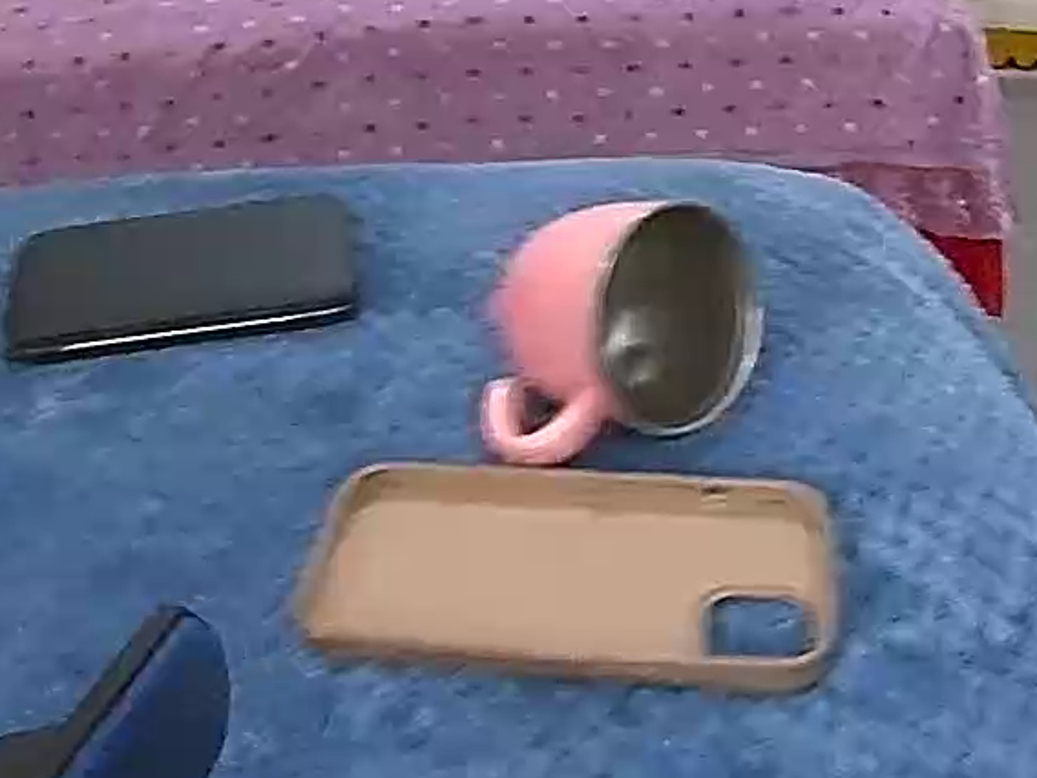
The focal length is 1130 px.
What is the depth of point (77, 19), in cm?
98.6
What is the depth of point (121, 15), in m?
1.00
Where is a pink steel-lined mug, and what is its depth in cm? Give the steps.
Pixel: (656, 331)
Opposite edges: (505, 351), (754, 291)
Span in the image = sqrt((754 - 505)**2 + (351 - 291)**2) = 256 px
Physical span ~ 9.0 cm
Depth = focal length * physical span / span in the image = 1130 * 9.0 / 256 = 39.7 cm
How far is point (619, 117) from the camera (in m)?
1.09
